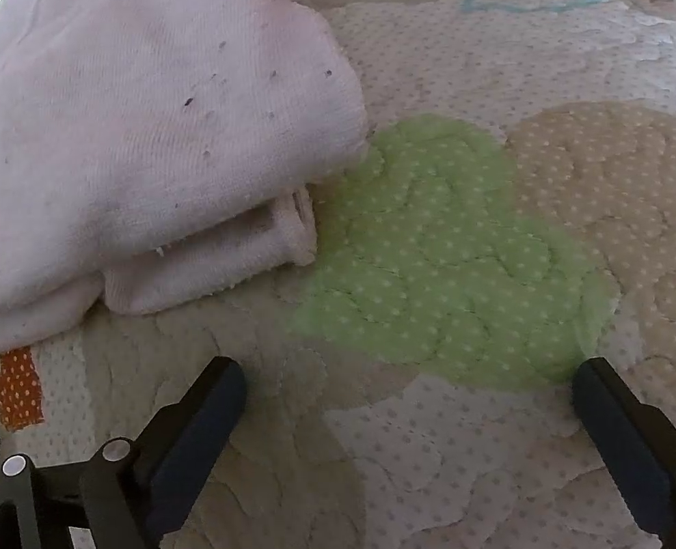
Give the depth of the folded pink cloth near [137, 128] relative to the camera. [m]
0.099
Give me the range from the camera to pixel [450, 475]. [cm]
9.7
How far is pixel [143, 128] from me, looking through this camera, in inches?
3.9
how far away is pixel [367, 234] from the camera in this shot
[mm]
125
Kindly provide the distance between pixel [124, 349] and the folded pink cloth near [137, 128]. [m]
0.071
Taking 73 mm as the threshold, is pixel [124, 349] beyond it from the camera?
yes
